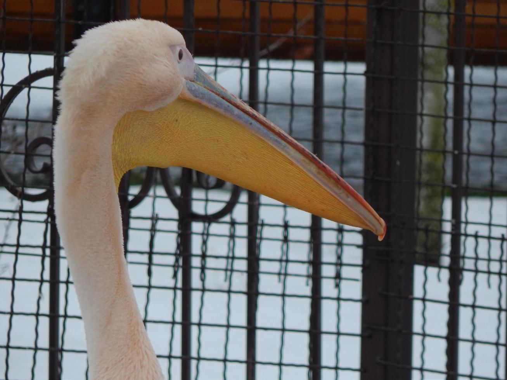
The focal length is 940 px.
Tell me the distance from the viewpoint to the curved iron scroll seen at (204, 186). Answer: Approximately 1.58 m.
